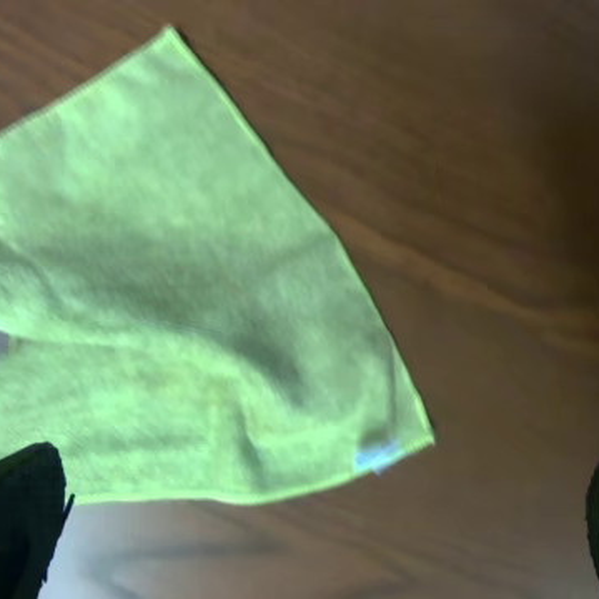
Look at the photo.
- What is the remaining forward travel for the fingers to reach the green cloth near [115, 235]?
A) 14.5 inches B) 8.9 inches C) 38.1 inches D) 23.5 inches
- B
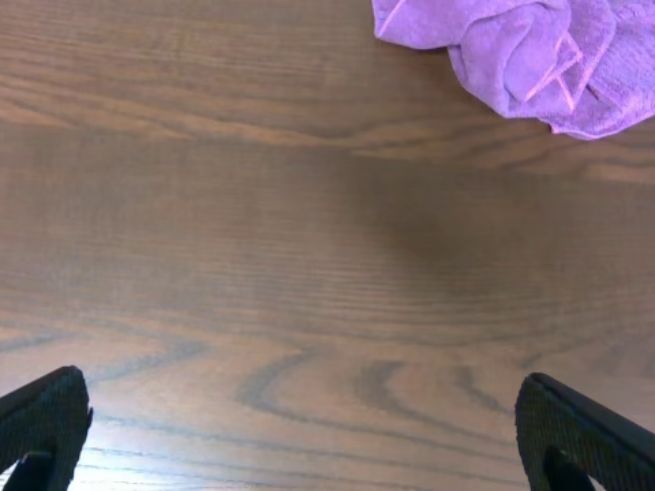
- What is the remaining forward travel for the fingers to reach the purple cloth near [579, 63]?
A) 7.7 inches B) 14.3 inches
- B
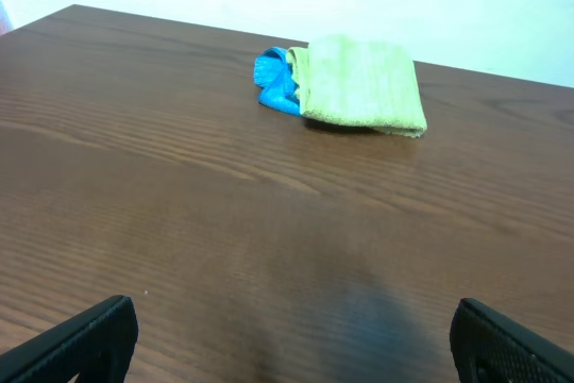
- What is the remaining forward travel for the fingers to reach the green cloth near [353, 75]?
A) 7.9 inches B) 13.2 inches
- B
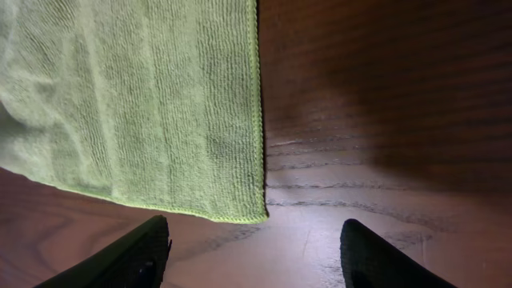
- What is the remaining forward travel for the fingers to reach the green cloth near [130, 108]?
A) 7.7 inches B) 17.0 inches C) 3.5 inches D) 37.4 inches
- C
